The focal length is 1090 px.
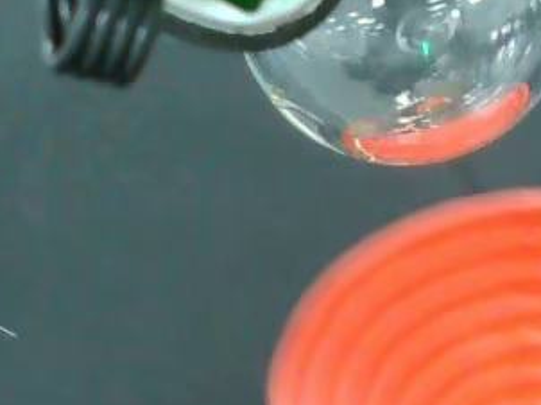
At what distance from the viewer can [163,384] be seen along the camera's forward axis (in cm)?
28.2

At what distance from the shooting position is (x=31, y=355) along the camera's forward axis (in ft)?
0.99

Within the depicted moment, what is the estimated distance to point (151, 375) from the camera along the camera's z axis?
285mm

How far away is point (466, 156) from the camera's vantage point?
12.80 inches

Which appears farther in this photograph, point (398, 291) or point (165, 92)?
point (165, 92)

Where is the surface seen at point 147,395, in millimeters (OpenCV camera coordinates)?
(-32, 50, 280)

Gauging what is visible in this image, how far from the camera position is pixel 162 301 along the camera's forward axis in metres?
0.30

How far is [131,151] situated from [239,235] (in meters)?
0.06

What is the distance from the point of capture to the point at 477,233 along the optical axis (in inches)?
8.86

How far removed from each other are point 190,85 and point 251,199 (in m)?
0.07

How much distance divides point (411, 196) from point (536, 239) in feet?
0.31

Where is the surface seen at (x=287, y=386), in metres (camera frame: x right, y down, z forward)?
(0.003, 0.035, 0.205)

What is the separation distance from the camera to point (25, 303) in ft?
1.04

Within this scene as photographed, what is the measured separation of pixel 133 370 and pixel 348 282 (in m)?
0.09

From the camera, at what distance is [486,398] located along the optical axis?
0.22 meters

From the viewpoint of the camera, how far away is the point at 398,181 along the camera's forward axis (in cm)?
32.2

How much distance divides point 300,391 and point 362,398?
0.01 meters

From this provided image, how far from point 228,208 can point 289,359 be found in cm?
12.5

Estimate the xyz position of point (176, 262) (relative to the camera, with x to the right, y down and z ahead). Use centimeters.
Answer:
(-2.7, 1.7, 31.7)
